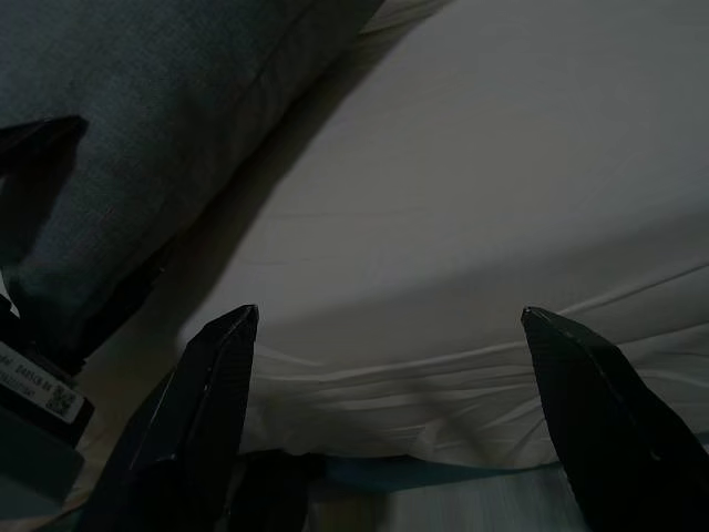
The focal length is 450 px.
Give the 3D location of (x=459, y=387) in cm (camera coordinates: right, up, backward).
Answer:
(5.2, -6.3, -22.1)

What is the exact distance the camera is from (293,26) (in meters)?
0.216

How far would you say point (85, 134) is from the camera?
18.0cm

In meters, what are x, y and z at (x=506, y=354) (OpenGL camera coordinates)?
(0.068, -0.042, -0.199)

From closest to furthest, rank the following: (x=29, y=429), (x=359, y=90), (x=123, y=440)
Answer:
(x=123, y=440) → (x=29, y=429) → (x=359, y=90)

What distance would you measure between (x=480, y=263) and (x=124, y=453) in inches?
5.60

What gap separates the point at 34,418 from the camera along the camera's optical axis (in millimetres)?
163

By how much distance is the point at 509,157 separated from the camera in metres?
0.185

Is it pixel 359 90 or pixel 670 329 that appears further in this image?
pixel 359 90

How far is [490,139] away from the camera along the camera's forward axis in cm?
19.4

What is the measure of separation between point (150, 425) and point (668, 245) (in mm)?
174

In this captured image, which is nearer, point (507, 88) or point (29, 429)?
point (29, 429)

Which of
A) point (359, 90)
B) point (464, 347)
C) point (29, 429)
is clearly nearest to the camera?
point (29, 429)

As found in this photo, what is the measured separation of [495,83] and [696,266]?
0.113 m

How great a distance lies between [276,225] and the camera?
0.759 ft

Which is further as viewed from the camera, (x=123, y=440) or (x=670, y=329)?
(x=670, y=329)

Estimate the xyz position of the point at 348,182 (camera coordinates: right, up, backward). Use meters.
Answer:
(-0.003, 0.039, -0.223)

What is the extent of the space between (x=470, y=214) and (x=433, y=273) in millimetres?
28

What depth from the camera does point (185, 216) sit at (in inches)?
8.94

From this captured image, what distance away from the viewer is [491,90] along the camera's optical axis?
20.9 cm

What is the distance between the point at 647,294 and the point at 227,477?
6.55 inches

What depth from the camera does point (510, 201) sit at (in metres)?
0.178

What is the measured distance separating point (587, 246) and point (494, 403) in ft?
0.355
